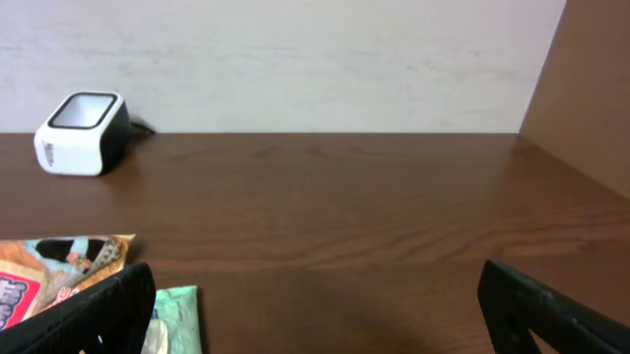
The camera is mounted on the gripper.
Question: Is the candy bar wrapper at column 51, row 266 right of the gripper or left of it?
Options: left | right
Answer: left

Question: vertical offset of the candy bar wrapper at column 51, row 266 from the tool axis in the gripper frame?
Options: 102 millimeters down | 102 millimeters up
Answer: 102 millimeters down

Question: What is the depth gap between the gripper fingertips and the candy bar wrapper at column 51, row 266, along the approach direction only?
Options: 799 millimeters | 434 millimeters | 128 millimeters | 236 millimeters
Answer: 128 millimeters

